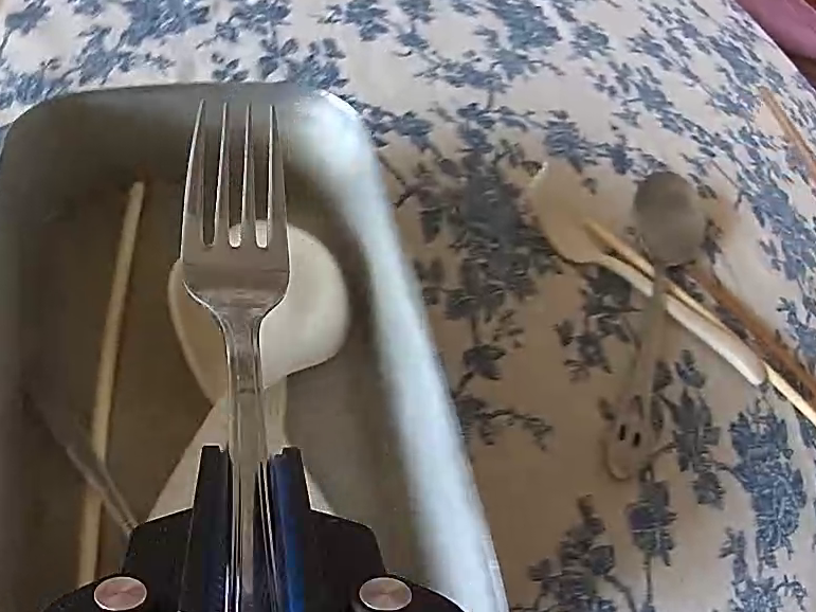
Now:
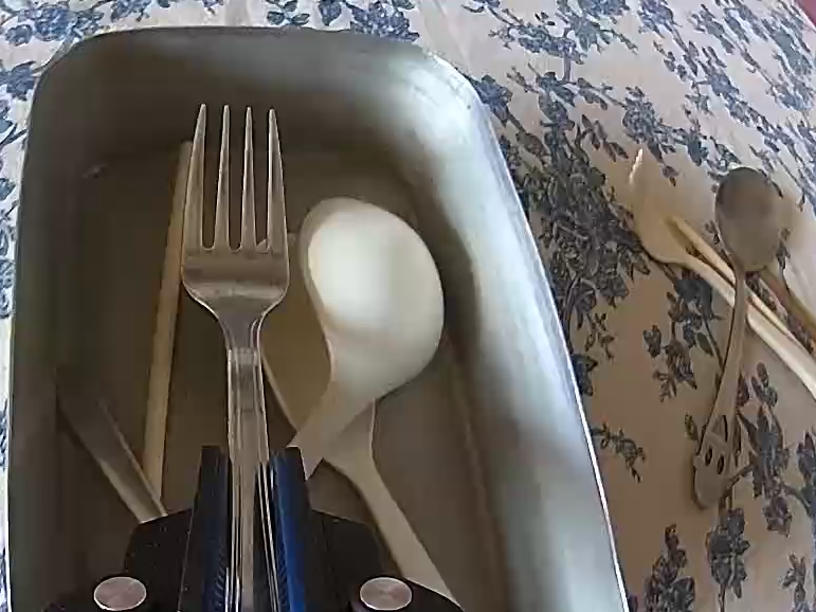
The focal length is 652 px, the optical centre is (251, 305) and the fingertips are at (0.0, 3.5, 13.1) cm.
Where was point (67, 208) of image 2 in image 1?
[27, 246]
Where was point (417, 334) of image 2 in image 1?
[315, 333]
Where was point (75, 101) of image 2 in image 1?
[36, 155]
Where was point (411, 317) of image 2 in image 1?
[311, 319]
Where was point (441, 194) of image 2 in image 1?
[346, 218]
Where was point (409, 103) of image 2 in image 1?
[321, 143]
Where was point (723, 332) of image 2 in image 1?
[641, 322]
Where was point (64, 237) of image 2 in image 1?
[23, 271]
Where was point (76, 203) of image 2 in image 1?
[35, 242]
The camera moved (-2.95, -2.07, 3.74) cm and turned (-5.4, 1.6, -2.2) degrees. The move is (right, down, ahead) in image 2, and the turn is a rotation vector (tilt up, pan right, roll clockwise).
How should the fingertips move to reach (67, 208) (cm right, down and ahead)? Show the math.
Match in image 1: (27, 246)
Lens distortion: too large to triangulate
Depth by eye ≈ 17.8 cm
Right of the camera ≈ -5.2 cm
Down from the camera ≈ -2.8 cm
Offset = (right, down, depth) - fingertips = (-5.2, -2.8, 17.8) - (0.0, 3.5, 13.1) = (-5.2, -6.3, 4.7) cm
Between the fingers? no
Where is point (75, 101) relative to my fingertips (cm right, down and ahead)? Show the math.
Match in image 1: (36, 155)
Lens distortion: too large to triangulate
Depth by eye ≈ 16.6 cm
Right of the camera ≈ -4.8 cm
Down from the camera ≈ -5.5 cm
Offset = (right, down, depth) - fingertips = (-4.8, -5.5, 16.6) - (0.0, 3.5, 13.1) = (-4.8, -9.0, 3.5) cm
Between the fingers? no
